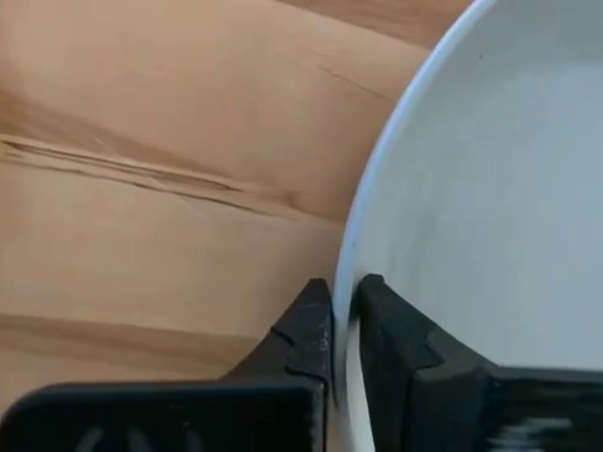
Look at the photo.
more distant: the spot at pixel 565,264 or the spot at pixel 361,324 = the spot at pixel 565,264
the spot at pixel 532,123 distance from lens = 11 cm
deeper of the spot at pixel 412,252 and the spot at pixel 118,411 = the spot at pixel 412,252
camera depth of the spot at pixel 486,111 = 11 cm
